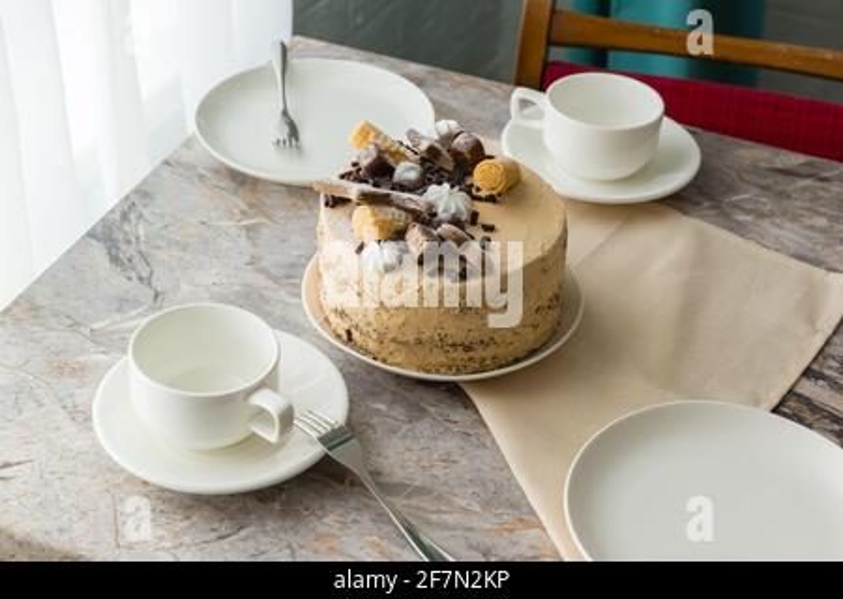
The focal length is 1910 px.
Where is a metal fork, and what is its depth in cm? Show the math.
Location: (354, 463)
Edges: (308, 410), (439, 560)
Span in the image = sqrt((439 - 308)^2 + (560 - 410)^2) = 199 px
True span: about 11.5 cm
Distance = focal length * true span / span in the image = 1910 * 11.5 / 199 = 110.4 cm
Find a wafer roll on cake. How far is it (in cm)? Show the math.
Location: (381, 143)
Edges: (354, 130), (416, 161)
Span in the image = sqrt((416 - 354)^2 + (161 - 130)^2) = 69 px
True span: about 4.5 cm
Distance = focal length * true span / span in the image = 1910 * 4.5 / 69 = 124.6 cm
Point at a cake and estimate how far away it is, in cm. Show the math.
Location: (439, 253)
Edges: (326, 180), (553, 332)
Span in the image = sqrt((553 - 326)^2 + (332 - 180)^2) = 273 px
True span: about 16.6 cm
Distance = focal length * true span / span in the image = 1910 * 16.6 / 273 = 116.1 cm
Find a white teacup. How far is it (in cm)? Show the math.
Location: (207, 377)
Edges: (132, 339), (291, 418)
Span in the image = sqrt((291 - 132)^2 + (418 - 339)^2) = 178 px
True span: about 10.3 cm
Distance = focal length * true span / span in the image = 1910 * 10.3 / 178 = 110.5 cm
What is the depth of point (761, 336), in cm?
122.9
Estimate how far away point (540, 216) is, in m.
1.194
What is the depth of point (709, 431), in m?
1.134
